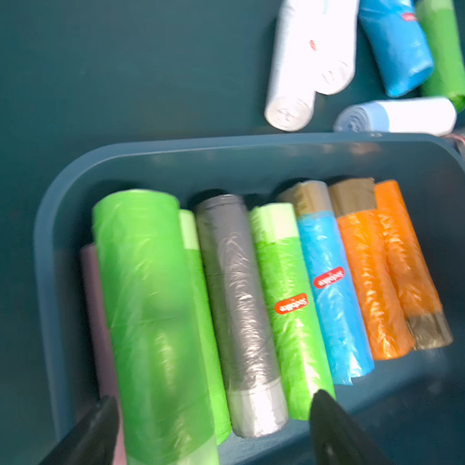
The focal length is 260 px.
lateral offset of the dark blue-teal storage box near <43, 241> from the gripper fingers, in cm? Roughly is fine. -> Left 8 cm.
Give the up/down error between the gripper's forward axis and the dark blue-teal storage box near <43, 241>, measured in the wrist camera view. Answer in cm. Roughly is fine. -> Up 4 cm.
What's the remaining forward stroke to the dark blue-teal storage box near <43, 241>, in cm? Roughly is fine. -> 5 cm.
